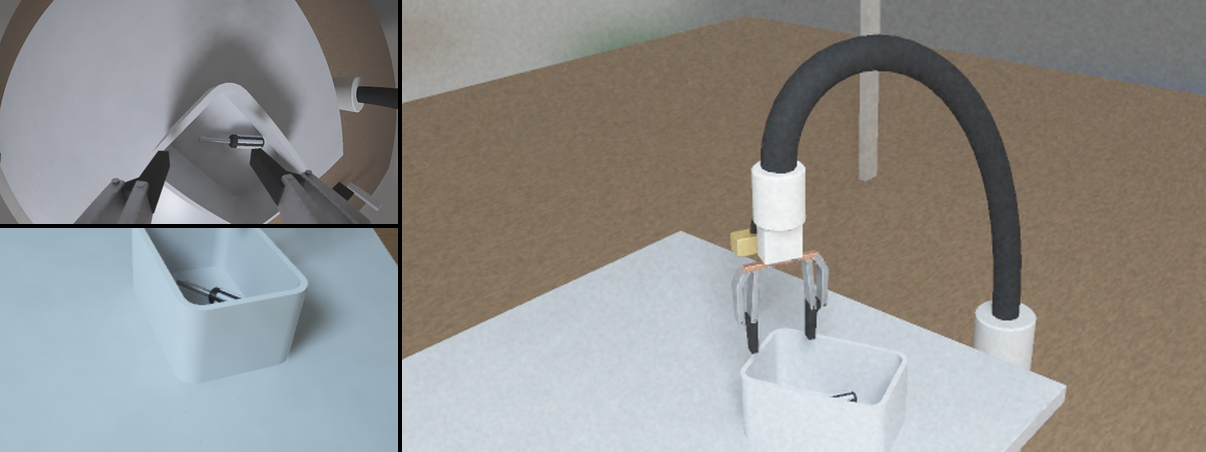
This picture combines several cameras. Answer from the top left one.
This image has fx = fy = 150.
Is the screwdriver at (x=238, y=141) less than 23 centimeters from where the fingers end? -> Yep
